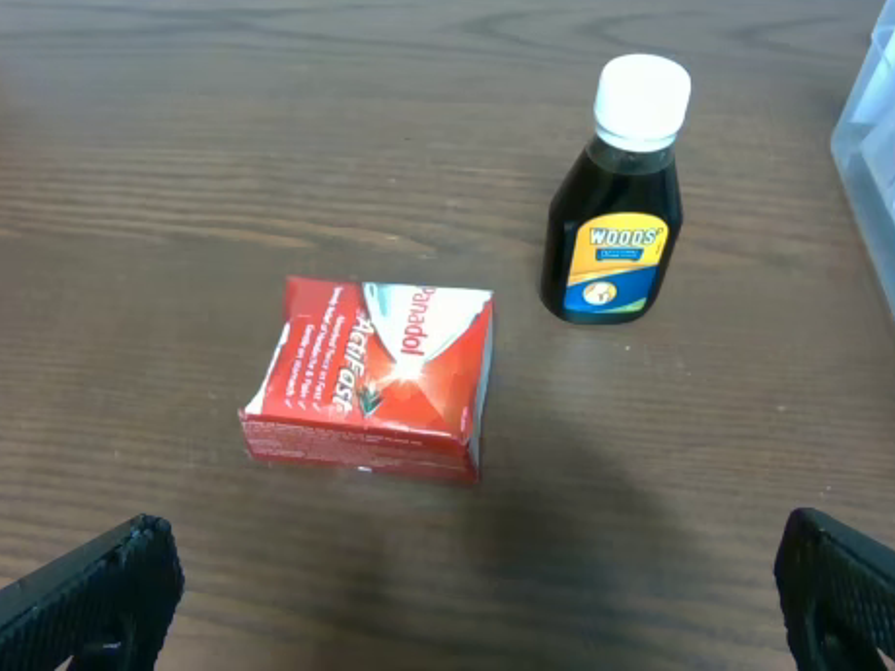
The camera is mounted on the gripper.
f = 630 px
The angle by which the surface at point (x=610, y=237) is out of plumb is 1°.
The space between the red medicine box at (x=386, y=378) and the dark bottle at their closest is 3 cm.
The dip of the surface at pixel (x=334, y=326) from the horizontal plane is 1°.
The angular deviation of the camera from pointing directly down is 39°.
